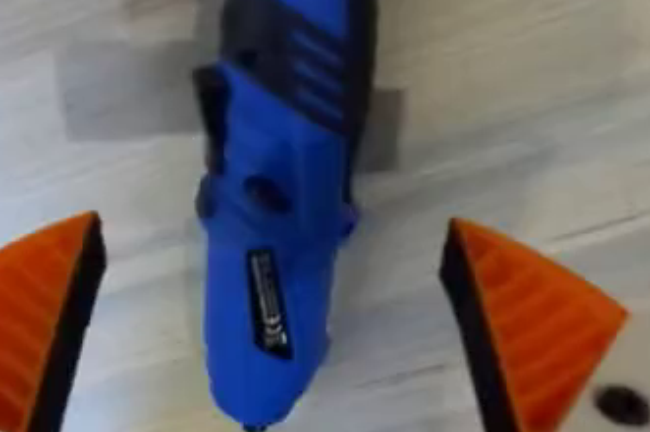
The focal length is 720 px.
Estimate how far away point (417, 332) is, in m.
0.317
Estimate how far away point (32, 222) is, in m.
0.276
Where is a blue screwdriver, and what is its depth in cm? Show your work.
Pixel: (279, 167)
Edges: (206, 152), (351, 165)
Size in the image = √((351 - 206)² + (165 - 152)²) = 146 px
True size ≈ 4.7 cm
Distance from the camera = focal length × true size / size in the image = 720 × 4.7 / 146 = 23.2 cm
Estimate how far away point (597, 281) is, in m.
0.306
